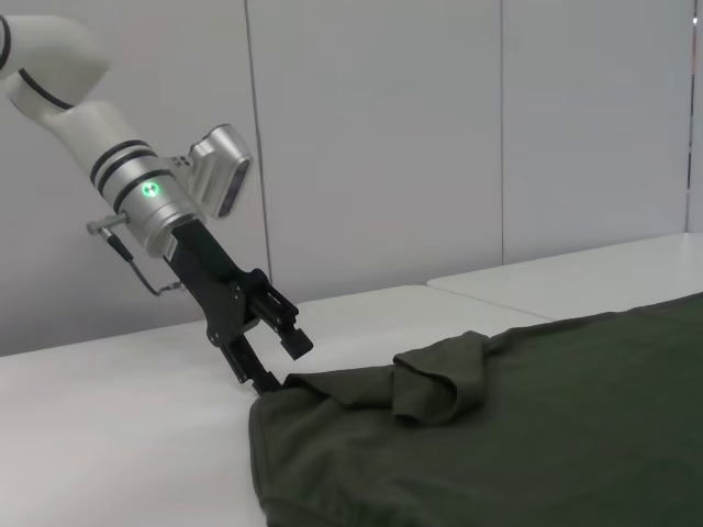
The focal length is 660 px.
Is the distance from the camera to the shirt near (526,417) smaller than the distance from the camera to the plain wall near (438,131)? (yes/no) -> Yes.
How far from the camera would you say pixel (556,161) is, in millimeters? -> 1123 millimeters.
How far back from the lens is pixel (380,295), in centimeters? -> 92.7 centimeters.
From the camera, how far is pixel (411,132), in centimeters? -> 99.5 centimeters.
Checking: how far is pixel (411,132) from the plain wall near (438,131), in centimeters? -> 4.8 centimeters.
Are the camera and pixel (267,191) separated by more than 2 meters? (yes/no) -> No.
